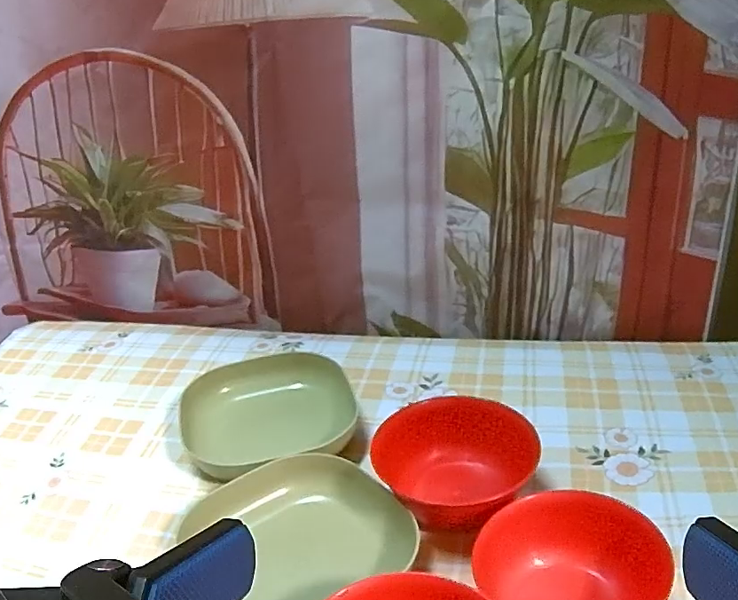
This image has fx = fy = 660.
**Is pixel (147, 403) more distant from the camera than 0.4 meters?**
Yes.

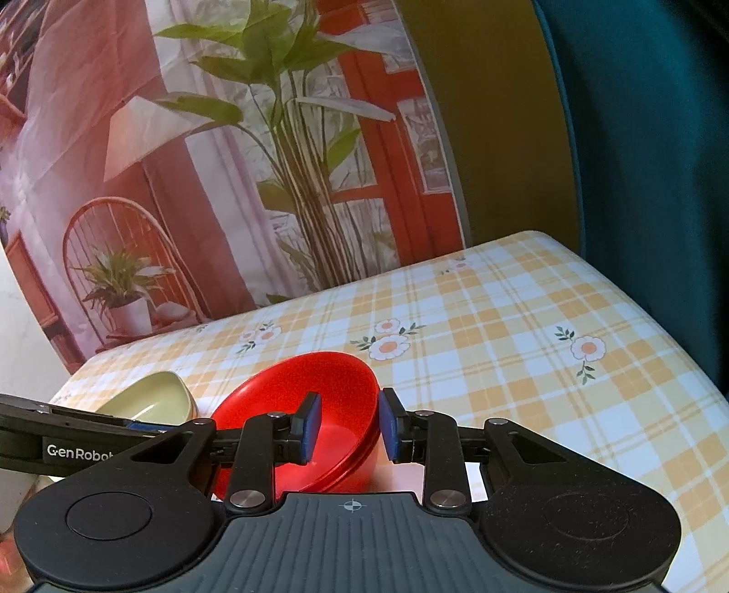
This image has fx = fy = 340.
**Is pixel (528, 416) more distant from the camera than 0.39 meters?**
No.

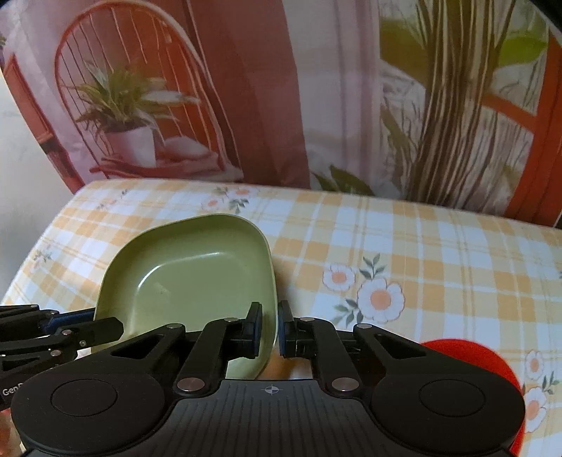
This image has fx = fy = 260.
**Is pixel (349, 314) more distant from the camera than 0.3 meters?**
No.

